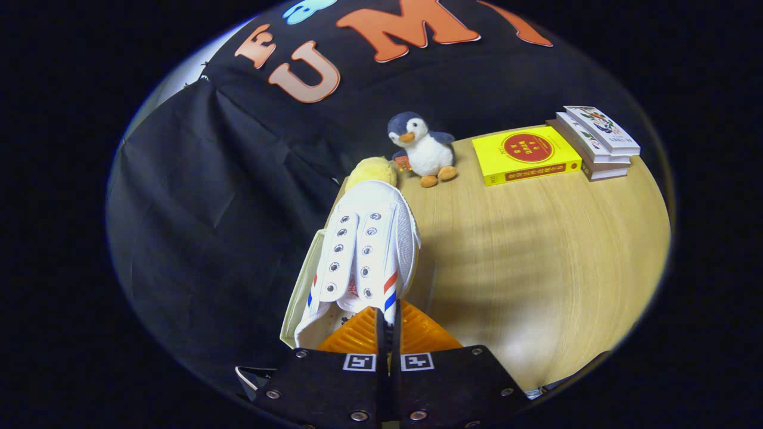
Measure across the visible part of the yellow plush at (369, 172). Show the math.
True size ≈ 12.6 cm
Opposite edges: (349, 174), (395, 171)
Apparent size = √((395 − 349)² + (174 − 171)²) = 46 px
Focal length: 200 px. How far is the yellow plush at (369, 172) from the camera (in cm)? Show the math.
Distance from the camera = focal length × true size ÷ apparent size = 200 × 12.6 ÷ 46 = 54.8 cm
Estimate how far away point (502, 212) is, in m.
0.343
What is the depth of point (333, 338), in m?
0.083
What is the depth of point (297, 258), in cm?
87.3
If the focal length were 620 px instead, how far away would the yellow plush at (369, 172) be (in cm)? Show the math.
Distance from the camera = focal length × true size ÷ apparent size = 620 × 12.6 ÷ 46 = 169.8 cm
